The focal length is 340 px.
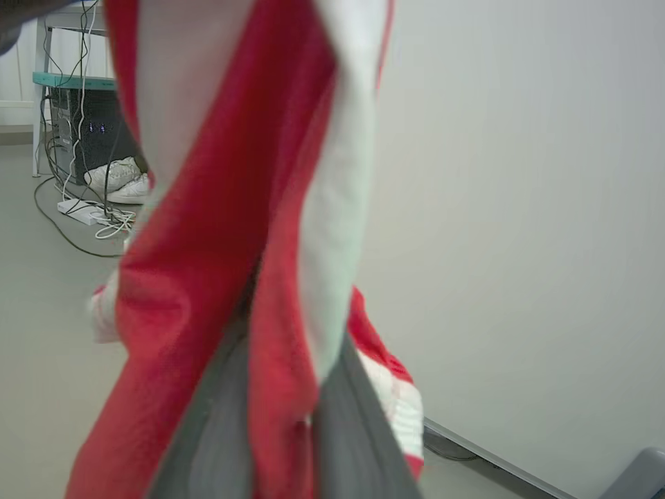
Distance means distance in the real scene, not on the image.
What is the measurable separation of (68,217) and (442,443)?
57.61 inches

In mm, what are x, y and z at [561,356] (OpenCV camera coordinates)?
(350, 165, 558)

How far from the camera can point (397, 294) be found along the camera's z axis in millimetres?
651

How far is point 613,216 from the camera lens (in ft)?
1.589

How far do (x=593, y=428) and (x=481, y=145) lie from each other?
0.477 meters

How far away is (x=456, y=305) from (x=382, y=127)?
328 millimetres

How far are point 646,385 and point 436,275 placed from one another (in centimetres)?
32.6

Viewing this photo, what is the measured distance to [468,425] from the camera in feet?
2.163

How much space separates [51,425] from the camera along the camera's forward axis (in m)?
0.548

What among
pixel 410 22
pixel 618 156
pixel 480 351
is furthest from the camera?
pixel 480 351

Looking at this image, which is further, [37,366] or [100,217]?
[100,217]

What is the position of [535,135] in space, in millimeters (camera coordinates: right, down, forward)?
(278, -158, 497)

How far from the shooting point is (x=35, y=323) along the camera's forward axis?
73.8 centimetres

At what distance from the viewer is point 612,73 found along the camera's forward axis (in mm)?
444

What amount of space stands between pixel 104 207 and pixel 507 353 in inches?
59.20

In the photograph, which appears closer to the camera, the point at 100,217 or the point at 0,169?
the point at 100,217

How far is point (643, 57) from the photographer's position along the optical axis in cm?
42.7

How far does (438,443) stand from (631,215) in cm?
52.8

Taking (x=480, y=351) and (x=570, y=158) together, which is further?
(x=480, y=351)

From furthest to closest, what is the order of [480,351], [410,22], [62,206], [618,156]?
[62,206], [480,351], [410,22], [618,156]

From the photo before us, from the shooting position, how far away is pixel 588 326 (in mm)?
532

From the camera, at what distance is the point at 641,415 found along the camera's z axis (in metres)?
0.531

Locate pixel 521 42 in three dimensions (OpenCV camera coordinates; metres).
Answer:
(0.252, -0.277, 0.473)
